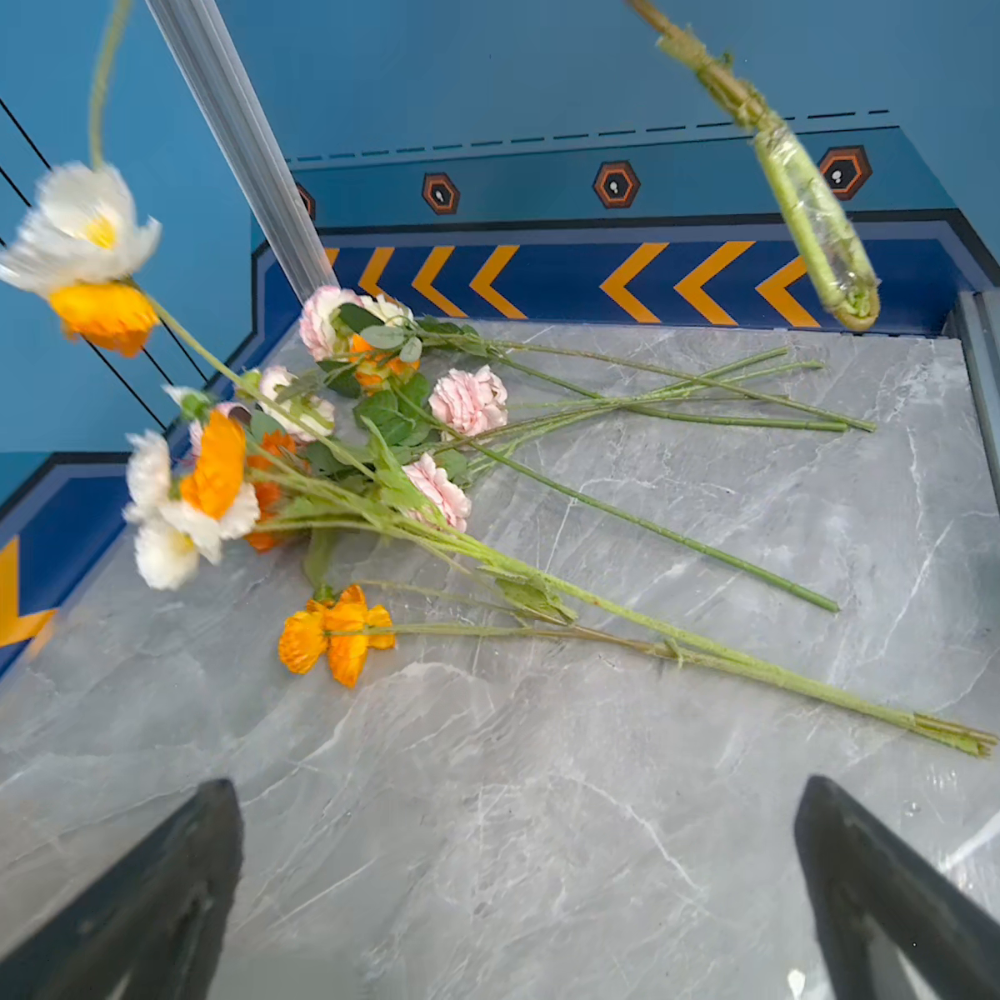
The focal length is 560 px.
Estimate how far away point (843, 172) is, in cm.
48.5
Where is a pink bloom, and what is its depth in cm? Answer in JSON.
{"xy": [470, 397], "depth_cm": 49.6}
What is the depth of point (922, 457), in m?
0.42
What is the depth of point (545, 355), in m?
0.58
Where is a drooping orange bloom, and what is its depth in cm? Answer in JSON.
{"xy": [209, 487], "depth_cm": 33.4}
